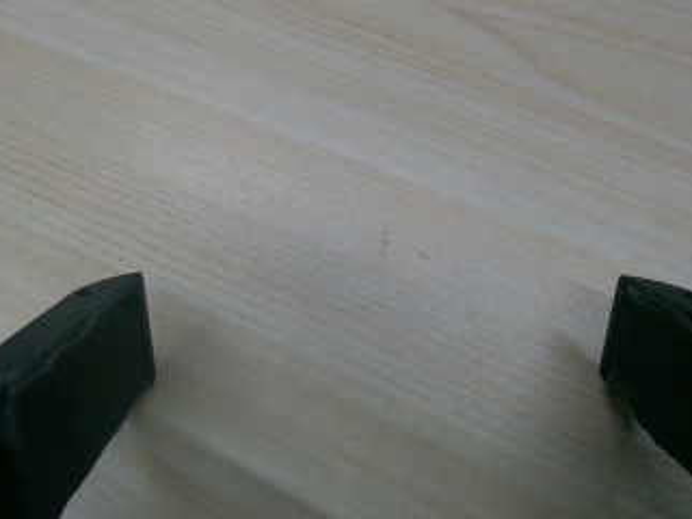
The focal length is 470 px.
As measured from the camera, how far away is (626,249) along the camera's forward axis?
0.114 m

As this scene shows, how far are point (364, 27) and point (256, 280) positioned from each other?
0.299 ft

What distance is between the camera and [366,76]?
13.8 centimetres

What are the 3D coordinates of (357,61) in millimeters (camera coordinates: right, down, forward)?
(3, -59, 141)

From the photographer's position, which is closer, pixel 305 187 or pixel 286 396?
pixel 286 396

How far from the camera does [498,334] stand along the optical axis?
0.104 meters

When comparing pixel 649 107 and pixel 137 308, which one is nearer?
pixel 137 308

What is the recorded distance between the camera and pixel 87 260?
0.109 metres

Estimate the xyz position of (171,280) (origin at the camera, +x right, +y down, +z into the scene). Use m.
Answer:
(-0.040, 0.005, 0.107)

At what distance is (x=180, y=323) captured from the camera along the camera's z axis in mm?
103

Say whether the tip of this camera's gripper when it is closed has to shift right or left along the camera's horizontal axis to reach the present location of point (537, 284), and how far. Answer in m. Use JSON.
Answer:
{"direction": "right", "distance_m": 0.038}

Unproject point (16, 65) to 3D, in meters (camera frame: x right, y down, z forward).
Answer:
(-0.099, -0.058, 0.137)

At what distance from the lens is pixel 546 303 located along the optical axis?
107 millimetres

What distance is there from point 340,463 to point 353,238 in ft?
0.164

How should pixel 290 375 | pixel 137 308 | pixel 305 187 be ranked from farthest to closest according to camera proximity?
pixel 305 187 > pixel 290 375 > pixel 137 308

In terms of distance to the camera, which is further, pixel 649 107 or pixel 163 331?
pixel 649 107

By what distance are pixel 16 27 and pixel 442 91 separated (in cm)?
13.5

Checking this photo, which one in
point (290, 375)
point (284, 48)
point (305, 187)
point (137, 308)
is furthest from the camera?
point (284, 48)

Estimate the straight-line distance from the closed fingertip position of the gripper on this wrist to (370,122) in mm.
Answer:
48

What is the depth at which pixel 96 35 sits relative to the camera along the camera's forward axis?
143 mm

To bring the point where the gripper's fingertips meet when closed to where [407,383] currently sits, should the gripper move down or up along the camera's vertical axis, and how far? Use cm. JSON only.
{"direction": "down", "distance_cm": 1.9}

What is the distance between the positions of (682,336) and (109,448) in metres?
0.101

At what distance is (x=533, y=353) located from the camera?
0.102m

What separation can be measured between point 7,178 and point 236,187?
0.060 m

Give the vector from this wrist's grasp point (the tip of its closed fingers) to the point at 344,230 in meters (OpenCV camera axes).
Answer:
(-0.006, -0.014, 0.002)

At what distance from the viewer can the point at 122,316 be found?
7.3 cm

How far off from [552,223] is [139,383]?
9.9 centimetres
